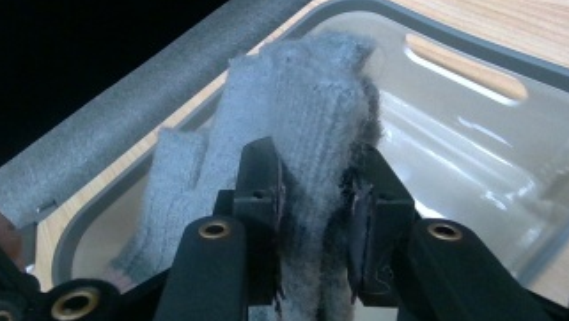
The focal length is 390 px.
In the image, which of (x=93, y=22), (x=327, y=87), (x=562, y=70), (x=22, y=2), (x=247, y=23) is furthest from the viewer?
(x=247, y=23)

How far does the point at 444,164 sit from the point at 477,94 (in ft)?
0.178

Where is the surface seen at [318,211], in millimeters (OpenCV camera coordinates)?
(8, 12, 90)

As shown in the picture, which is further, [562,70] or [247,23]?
[247,23]

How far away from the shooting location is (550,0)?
0.326m

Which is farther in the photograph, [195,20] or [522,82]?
[195,20]

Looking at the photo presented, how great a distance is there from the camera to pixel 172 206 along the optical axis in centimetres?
15.0

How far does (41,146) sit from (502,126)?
131.2cm

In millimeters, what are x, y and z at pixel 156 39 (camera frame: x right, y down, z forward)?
(-419, -396, 1239)

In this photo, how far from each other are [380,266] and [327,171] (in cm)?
2.4

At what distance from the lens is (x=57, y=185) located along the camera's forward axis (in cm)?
109.4

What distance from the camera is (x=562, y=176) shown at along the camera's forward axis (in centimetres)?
22.3

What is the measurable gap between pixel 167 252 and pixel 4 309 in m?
0.055

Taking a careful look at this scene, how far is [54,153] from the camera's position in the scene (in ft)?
3.807

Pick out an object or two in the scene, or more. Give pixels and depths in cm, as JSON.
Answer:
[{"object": "glove", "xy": [293, 93], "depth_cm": 10.3}]

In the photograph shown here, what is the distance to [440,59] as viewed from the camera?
246 millimetres

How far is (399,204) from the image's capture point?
0.244 ft

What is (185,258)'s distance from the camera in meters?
0.063
